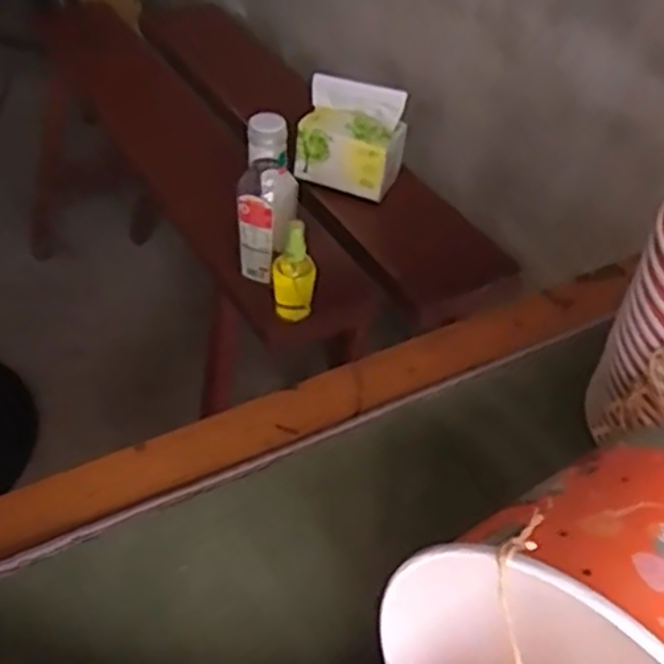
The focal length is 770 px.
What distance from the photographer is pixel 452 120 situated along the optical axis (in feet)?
4.117

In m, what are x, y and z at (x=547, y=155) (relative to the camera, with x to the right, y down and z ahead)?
(0.286, -0.235, 1.017)

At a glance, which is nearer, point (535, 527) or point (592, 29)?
point (535, 527)

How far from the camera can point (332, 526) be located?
44.3 centimetres

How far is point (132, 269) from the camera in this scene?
1.633 metres

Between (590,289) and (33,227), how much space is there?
1.265 meters

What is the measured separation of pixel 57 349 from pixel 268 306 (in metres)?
0.739

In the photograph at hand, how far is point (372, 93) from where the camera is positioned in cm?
102.0

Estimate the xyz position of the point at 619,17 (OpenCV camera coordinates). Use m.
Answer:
(0.342, -0.373, 0.911)

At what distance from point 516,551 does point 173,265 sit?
1.490 metres

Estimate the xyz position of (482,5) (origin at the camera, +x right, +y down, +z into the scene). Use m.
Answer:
(0.218, -0.473, 1.115)

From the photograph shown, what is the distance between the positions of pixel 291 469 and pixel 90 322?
45.55 inches

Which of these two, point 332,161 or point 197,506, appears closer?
point 197,506

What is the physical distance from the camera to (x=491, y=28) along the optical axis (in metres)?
1.122

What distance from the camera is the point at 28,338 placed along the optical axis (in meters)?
1.469

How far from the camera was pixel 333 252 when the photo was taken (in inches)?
37.90

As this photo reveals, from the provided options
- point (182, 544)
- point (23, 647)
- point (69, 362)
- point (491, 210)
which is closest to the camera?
point (23, 647)

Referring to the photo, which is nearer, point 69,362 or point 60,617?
point 60,617

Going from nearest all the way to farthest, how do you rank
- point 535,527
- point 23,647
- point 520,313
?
point 535,527 < point 23,647 < point 520,313

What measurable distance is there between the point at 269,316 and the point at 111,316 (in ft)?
2.430

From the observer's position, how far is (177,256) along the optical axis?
1689 mm

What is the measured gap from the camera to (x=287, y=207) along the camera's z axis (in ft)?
2.797

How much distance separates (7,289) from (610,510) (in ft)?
4.558
